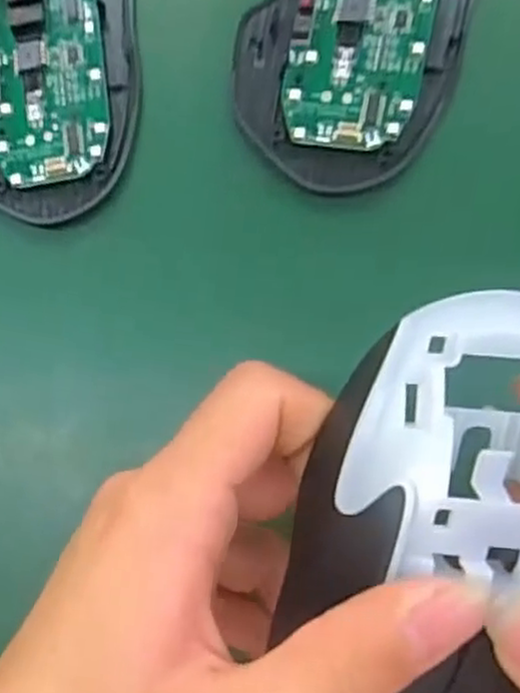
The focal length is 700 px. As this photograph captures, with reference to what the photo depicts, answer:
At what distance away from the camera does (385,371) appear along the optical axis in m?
0.161

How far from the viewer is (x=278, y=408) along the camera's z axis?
0.162 m

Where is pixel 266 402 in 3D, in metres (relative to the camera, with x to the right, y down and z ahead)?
(0.001, 0.013, 0.160)

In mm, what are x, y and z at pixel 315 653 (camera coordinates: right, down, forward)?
(12, 61, 132)

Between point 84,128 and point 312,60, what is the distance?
0.081 metres

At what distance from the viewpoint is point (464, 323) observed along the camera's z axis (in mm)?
163

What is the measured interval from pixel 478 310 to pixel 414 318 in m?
0.013

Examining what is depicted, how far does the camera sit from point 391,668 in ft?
0.432

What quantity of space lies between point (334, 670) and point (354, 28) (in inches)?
8.76

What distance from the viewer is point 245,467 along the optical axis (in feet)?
0.514

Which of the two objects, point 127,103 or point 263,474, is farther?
point 127,103

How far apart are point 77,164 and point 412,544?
18.9 centimetres

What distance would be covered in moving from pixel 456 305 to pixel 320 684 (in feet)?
0.283

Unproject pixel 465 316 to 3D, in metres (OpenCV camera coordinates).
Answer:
(0.043, -0.004, 0.164)

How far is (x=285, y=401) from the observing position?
0.535ft

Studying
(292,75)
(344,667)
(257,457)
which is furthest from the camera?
(292,75)

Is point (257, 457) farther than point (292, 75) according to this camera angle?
No

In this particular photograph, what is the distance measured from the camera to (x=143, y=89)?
28.0 centimetres

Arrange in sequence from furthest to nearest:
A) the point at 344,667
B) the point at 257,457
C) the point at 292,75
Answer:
the point at 292,75
the point at 257,457
the point at 344,667

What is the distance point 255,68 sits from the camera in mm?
282

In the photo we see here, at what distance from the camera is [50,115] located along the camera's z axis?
0.894ft
